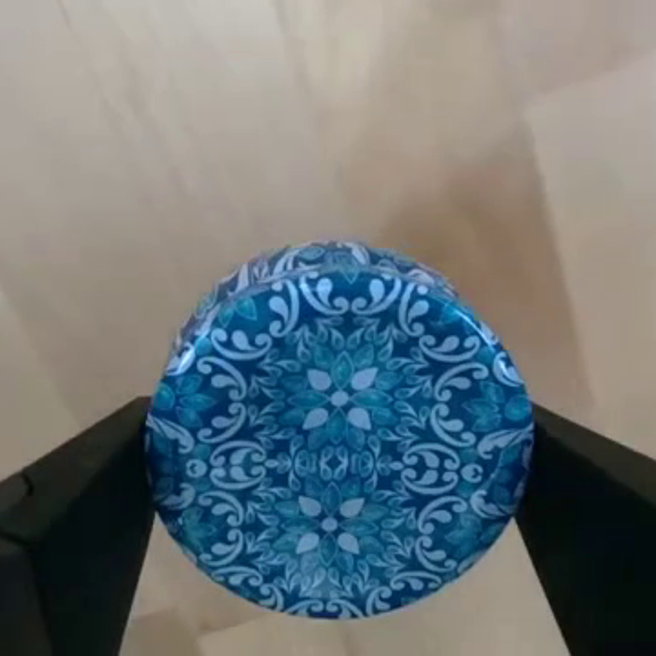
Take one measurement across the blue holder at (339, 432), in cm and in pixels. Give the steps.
Physical size ≈ 5.8 cm
Edge pixels: (195, 563), (471, 310)
Size in the image = √((471 - 195)² + (563 - 310)²) = 374 px
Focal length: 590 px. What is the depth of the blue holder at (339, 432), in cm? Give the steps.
Distance = focal length × physical size / size in the image = 590 × 5.8 / 374 = 9.1 cm
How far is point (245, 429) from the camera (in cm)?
8.7
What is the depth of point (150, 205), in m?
0.151
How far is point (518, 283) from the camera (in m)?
0.157
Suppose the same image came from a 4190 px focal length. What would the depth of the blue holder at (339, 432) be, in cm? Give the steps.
Distance = focal length × physical size / size in the image = 4190 × 5.8 / 374 = 65.0 cm
